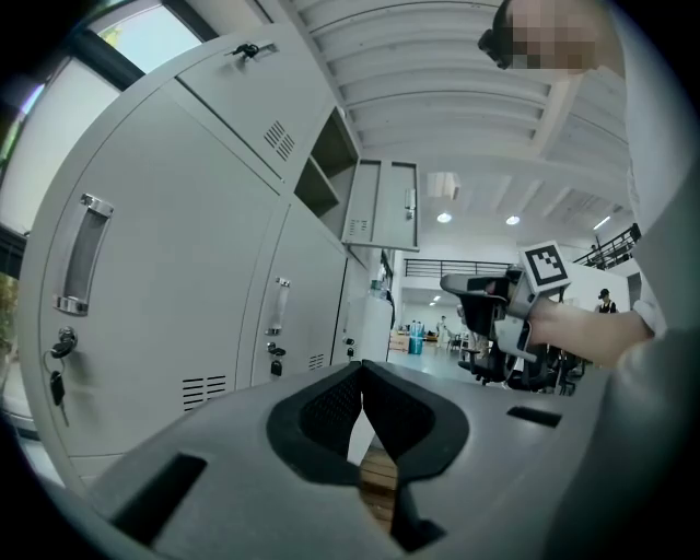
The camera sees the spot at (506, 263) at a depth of 529.9 cm.
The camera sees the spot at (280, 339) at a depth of 30.2 cm.
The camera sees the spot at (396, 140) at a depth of 139.4 cm.
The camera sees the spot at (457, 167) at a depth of 128.8 cm.
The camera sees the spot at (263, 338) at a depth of 26.3 cm.
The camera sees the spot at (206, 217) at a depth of 16.4 cm.
